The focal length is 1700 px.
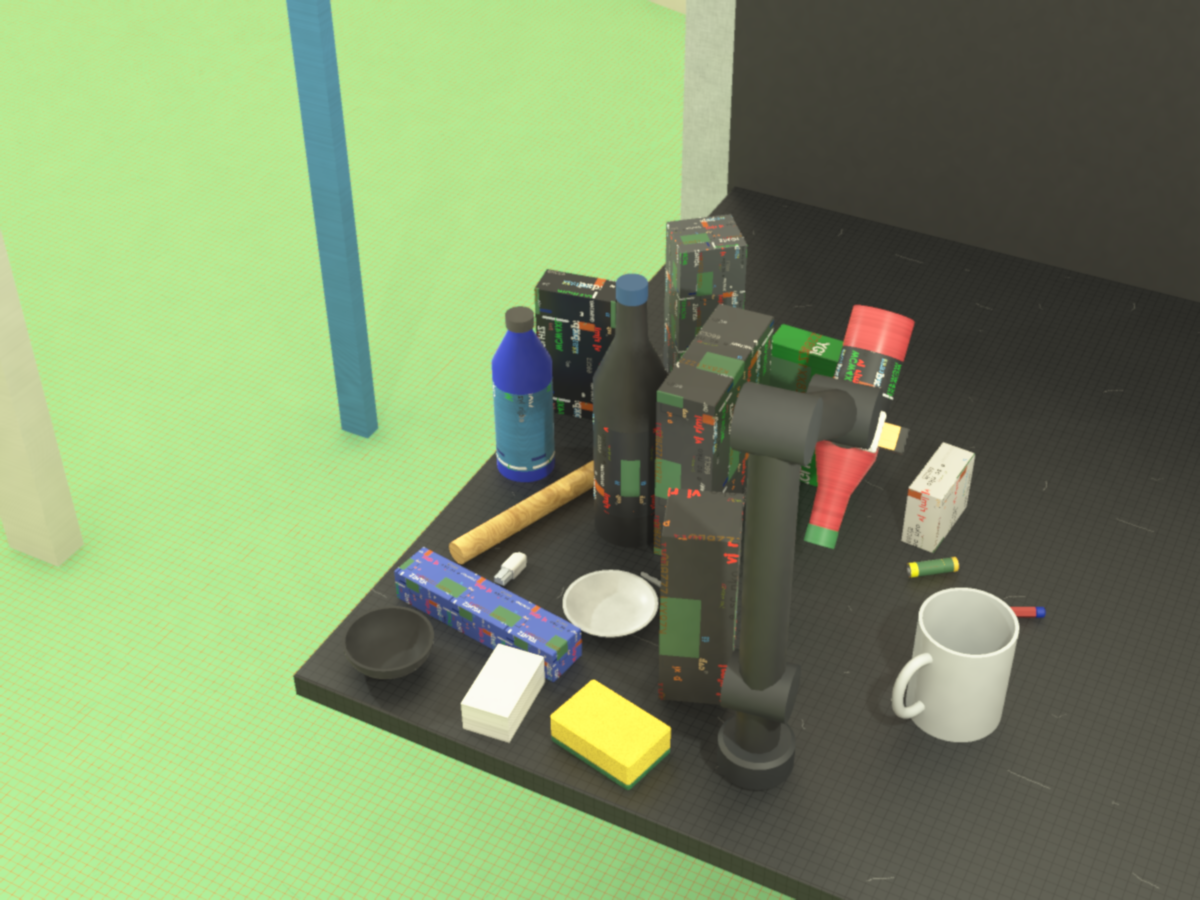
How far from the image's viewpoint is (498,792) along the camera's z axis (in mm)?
2575

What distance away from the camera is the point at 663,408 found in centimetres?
163.0

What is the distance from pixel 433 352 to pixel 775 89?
55.10 inches

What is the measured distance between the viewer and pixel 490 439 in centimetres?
324.3

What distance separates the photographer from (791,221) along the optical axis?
2258 millimetres

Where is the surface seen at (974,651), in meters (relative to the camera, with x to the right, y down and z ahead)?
(0.349, 0.188, 1.590)

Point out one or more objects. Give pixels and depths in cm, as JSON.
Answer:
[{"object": "sponge", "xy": [610, 734], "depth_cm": 151.7}, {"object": "bottle", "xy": [627, 423], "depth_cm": 165.8}]

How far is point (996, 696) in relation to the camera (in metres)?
1.527

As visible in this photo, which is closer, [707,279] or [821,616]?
[821,616]

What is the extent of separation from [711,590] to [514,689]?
210 millimetres

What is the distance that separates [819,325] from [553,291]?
39.5 centimetres

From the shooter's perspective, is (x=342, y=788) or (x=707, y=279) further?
(x=342, y=788)

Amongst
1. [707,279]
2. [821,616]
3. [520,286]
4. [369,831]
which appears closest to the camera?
[821,616]

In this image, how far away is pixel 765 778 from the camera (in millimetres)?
1496

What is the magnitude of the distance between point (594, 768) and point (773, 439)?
0.424 metres

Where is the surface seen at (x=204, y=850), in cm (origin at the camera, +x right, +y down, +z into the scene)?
(-57.9, 58.6, 249.4)

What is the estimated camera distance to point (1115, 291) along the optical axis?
212.3cm

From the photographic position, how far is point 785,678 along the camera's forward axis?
144.4 cm
